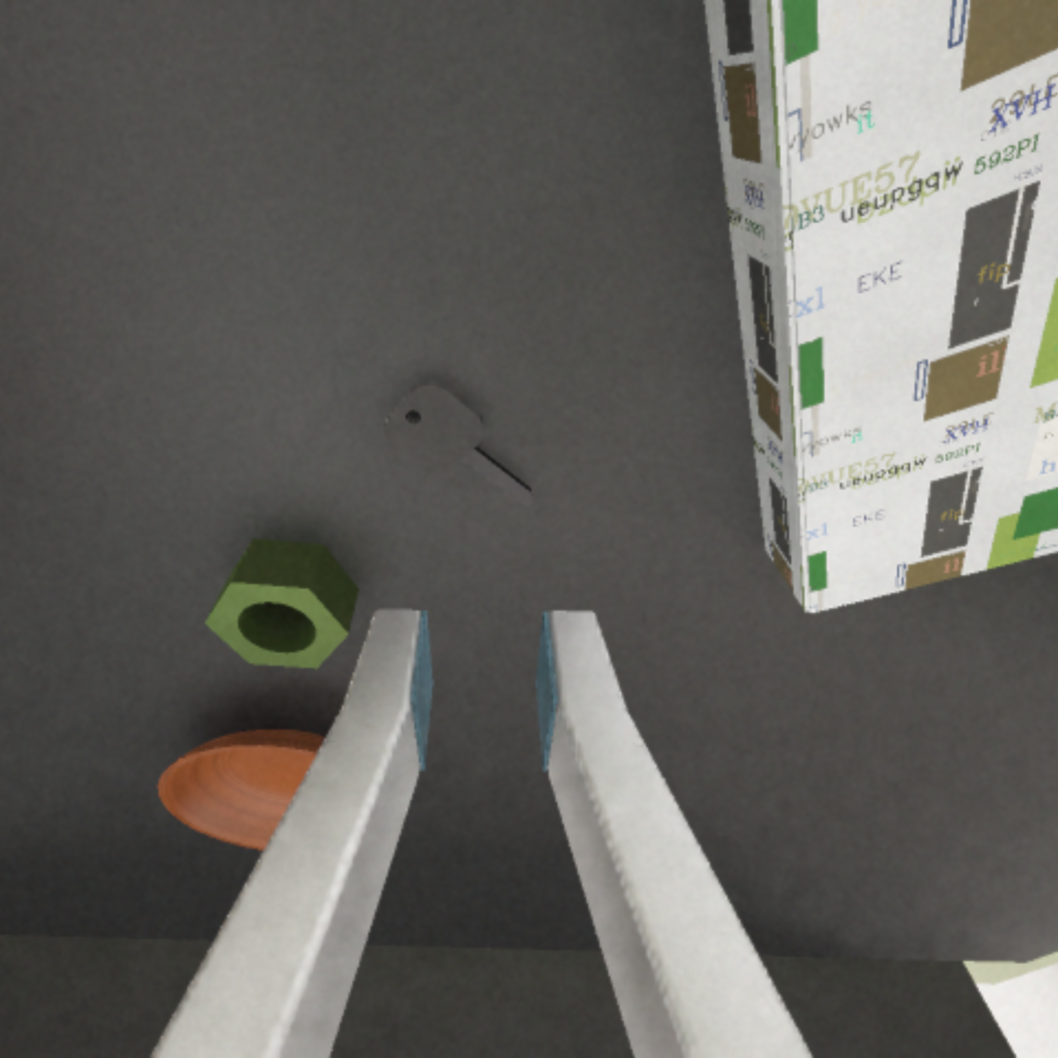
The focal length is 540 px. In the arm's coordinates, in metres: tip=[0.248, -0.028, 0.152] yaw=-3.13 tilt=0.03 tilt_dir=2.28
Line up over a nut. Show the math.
Nut: pixel (289, 583)
Spot straight below the gripper: (481, 491)
Error right in the image ≈ -0.057 m
Error up in the image ≈ -0.020 m
Image right, in the arm's axes = (cos(yaw), sin(yaw)) = (cos(-3.13), sin(-3.13)) = (-1.000, -0.012)
Image up, in the arm's axes = (-sin(yaw), cos(yaw)) = (0.012, -1.000)
Move = error right * image right + error up * image up = -0.057 * (-1.000, -0.012) + (-0.020) * (0.012, -1.000) = (0.057, 0.021) m
New position = tip + move = (0.248, -0.028) + (0.057, 0.021) = (0.305, -0.007) m
Distance to move = sqrt(0.057^2 + 0.021^2) = 0.061 m
Already lined up (within 0.02 m)? 0.061 >= 0.02, so no
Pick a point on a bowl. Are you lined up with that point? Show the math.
Bowl: pixel (239, 783)
Spot straight below the gripper: (481, 491)
Error right in the image ≈ -0.119 m
Error up in the image ≈ -0.172 m
Image right, in the arm's axes = (cos(yaw), sin(yaw)) = (cos(-3.13), sin(-3.13)) = (-1.000, -0.012)
Image up, in the arm's axes = (-sin(yaw), cos(yaw)) = (0.012, -1.000)
Move = error right * image right + error up * image up = -0.119 * (-1.000, -0.012) + (-0.172) * (0.012, -1.000) = (0.117, 0.173) m
New position = tip + move = (0.248, -0.028) + (0.117, 0.173) = (0.365, 0.145) m
Distance to move = sqrt(0.117^2 + 0.173^2) = 0.209 m
Lined up (within 0.02 m)? 0.209 >= 0.02, so no
